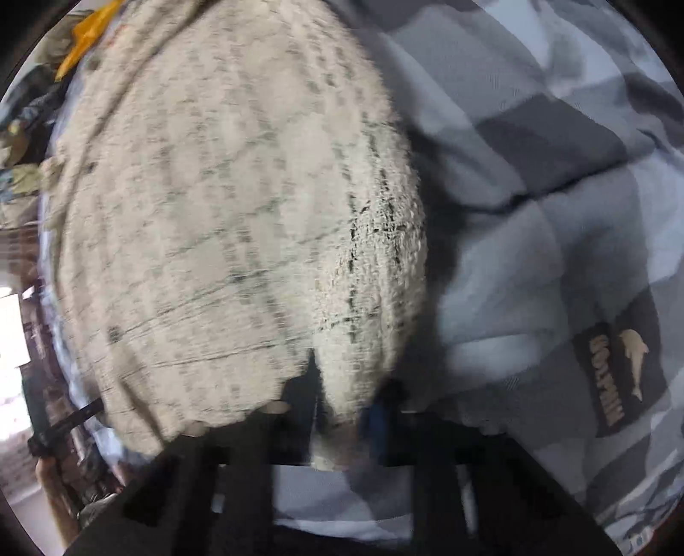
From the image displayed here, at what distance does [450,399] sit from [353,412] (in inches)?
2.36

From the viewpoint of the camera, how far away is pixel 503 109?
3.20 inches

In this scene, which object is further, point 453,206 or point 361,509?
point 361,509

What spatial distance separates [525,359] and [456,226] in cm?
7.3

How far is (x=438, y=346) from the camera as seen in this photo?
113mm

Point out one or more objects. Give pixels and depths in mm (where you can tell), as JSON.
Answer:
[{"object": "bedcover", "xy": [534, 265], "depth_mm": 94}, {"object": "dolphin", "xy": [635, 351]}]

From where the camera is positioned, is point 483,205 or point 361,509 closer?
point 483,205

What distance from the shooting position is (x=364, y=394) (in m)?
0.084

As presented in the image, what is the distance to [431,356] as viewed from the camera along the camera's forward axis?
115 millimetres

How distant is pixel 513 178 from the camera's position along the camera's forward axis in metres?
0.089

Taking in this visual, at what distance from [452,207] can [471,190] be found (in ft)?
0.039

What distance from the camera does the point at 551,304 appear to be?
0.308ft

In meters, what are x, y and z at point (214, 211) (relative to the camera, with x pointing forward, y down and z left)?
(0.117, -0.040, 0.064)

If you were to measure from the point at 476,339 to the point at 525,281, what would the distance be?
35 millimetres

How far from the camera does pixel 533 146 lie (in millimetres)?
81

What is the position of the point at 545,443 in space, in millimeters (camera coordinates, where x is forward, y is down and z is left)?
(105, 93, -124)

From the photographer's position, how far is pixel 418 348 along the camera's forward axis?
115 mm
